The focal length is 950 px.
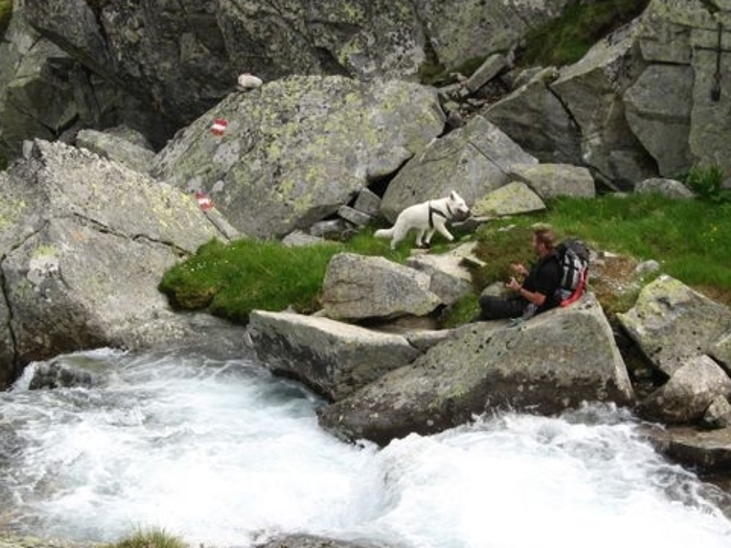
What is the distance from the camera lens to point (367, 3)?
115ft

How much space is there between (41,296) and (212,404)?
5.61 meters

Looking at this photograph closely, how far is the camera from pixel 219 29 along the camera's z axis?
37.6m

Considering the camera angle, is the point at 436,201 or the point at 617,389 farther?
the point at 436,201

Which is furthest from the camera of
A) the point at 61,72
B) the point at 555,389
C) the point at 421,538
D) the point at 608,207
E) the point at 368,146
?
the point at 61,72

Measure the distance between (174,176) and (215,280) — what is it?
9.62m

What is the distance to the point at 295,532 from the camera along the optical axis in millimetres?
13950

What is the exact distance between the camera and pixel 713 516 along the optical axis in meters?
14.1

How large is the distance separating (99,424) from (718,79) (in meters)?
18.1

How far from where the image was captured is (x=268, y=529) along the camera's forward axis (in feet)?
46.2

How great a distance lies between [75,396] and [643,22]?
18.6 metres

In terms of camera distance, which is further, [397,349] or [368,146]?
[368,146]

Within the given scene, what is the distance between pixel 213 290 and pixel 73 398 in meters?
5.84

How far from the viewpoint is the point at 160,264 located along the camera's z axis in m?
25.0

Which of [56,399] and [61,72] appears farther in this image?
[61,72]

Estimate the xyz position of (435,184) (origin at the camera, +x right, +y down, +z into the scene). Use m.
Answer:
(2.05, -2.63, 27.97)

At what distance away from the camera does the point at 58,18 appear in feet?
136

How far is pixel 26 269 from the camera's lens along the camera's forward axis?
22.2 metres

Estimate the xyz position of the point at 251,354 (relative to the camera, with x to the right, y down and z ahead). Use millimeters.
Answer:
(-2635, 1860, 22013)

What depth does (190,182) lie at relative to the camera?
32.1 m

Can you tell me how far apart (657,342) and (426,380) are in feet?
15.0

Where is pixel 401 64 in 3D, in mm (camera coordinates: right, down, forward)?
(1341, -7712, 34907)

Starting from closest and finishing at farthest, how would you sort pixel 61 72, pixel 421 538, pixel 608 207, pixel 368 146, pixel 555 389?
pixel 421 538 → pixel 555 389 → pixel 608 207 → pixel 368 146 → pixel 61 72
